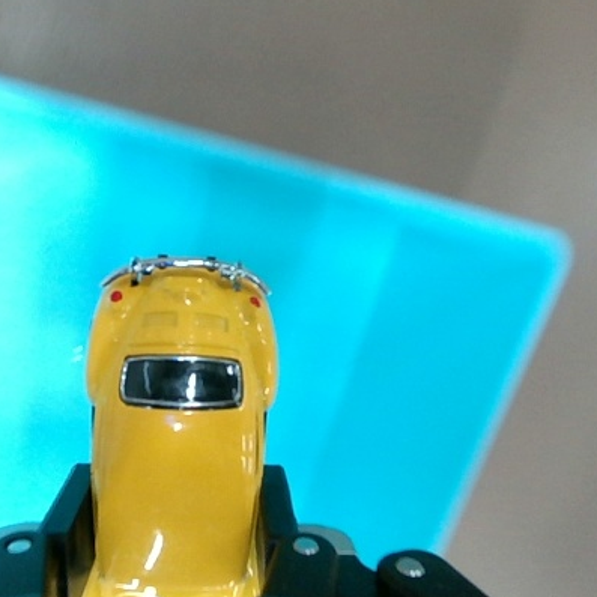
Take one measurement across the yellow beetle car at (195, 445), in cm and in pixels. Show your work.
True span ≈ 3.9 cm
Edges: (93, 443), (263, 447)
Span in pixels = √((263 − 93)² + (447 − 443)²) = 170 px
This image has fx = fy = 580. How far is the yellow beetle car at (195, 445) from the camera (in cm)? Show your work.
Depth = focal length × true span ÷ span in pixels = 580 × 3.9 ÷ 170 = 13.3 cm
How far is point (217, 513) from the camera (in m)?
0.130
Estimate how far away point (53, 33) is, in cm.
24.4
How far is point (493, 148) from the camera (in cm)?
31.2
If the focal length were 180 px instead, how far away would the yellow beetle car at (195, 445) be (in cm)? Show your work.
Depth = focal length × true span ÷ span in pixels = 180 × 3.9 ÷ 170 = 4.1 cm
